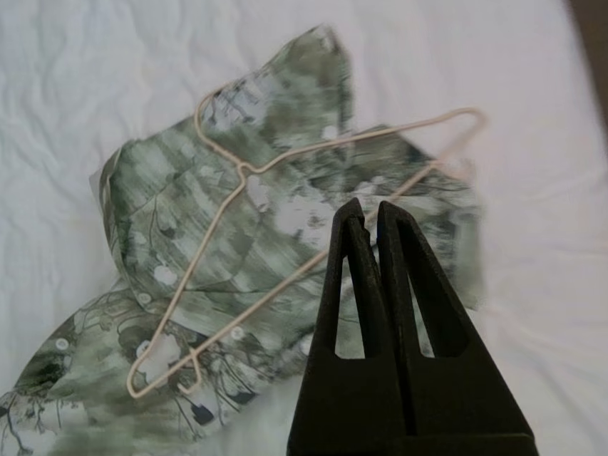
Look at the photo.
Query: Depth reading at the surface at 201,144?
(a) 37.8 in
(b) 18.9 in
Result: (b) 18.9 in
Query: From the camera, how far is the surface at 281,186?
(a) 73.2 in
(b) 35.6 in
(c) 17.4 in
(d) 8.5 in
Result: (c) 17.4 in
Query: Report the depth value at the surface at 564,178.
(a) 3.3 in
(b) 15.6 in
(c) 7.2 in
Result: (b) 15.6 in
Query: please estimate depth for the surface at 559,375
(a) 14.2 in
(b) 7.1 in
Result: (a) 14.2 in
